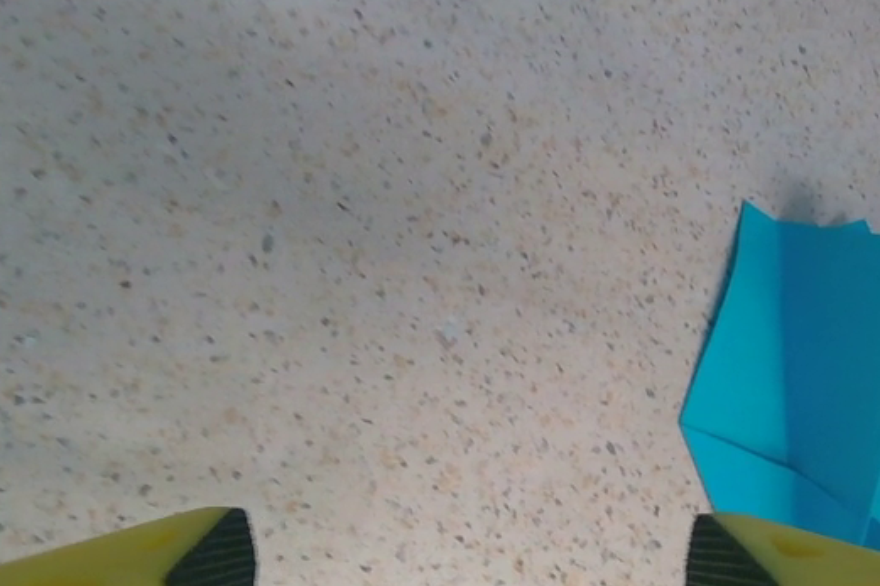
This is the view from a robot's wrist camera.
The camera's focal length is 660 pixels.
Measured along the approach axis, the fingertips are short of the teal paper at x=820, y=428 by 138 millimeters.
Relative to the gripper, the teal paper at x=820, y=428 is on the right.
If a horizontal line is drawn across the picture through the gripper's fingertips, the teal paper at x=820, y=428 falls above it.
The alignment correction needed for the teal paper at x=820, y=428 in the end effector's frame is 135 millimeters right and 85 millimeters down.
